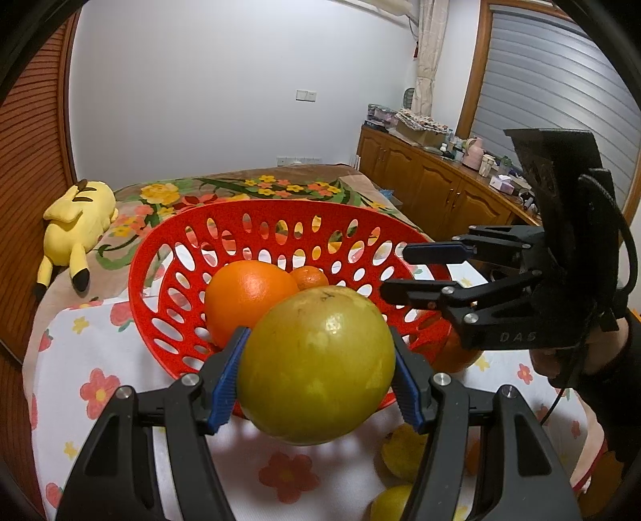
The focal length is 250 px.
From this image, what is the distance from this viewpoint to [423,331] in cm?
17.2

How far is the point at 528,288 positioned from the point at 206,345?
0.23 m

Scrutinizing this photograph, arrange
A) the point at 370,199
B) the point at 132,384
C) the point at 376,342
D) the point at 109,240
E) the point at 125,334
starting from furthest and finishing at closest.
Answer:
1. the point at 370,199
2. the point at 109,240
3. the point at 125,334
4. the point at 132,384
5. the point at 376,342

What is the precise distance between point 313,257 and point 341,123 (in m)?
2.09

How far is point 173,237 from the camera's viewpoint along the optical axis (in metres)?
0.19

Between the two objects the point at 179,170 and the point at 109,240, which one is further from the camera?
the point at 179,170

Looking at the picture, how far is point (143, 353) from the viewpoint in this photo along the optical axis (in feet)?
0.60

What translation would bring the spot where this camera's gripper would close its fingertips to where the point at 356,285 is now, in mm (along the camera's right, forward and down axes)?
(41, 133, -15)

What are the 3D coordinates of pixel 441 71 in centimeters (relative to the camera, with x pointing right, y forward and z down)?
(105.7, 142.5, -168.3)

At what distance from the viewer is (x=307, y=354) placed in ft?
0.24

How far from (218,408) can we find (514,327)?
0.13 meters

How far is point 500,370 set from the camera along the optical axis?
0.762 ft

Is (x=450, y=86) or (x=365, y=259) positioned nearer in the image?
(x=365, y=259)

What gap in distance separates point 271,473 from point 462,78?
2.35 metres

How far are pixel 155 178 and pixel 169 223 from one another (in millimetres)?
1923

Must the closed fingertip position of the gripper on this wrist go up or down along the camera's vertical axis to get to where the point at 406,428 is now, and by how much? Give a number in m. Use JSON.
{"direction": "down", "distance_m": 0.083}

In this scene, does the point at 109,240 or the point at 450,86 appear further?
the point at 450,86

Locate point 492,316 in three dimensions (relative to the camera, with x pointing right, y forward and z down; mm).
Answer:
(86, 98, 24)

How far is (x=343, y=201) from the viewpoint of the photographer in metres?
1.13

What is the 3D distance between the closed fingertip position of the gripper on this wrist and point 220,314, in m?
0.08

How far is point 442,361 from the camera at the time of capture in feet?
0.63

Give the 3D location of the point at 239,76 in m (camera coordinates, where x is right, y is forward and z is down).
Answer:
(-0.575, 1.335, -1.384)

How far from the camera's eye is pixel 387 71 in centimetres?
167.1

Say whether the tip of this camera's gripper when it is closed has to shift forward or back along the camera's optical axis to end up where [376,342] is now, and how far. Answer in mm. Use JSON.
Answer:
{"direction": "back", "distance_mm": 47}

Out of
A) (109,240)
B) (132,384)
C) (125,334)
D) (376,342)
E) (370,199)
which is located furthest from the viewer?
(370,199)

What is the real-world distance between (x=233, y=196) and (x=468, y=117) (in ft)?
6.00

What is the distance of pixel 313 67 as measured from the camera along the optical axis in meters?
1.48
